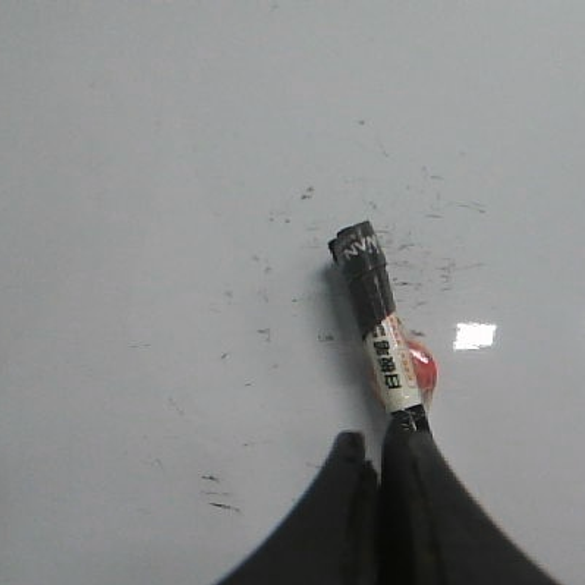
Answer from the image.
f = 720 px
How far is the printed label at (387, 348) from where the picture was taken? Give it in inches. Leave out the unit.
Answer:
11.5
Hey, how wide's the printed label at (387, 348)? Give it in inches. Leave out the unit.
Answer:
0.6
Measure the printed label at (387, 348) for me, longest side. Give it in inches. Leave out the unit.
Answer:
1.4
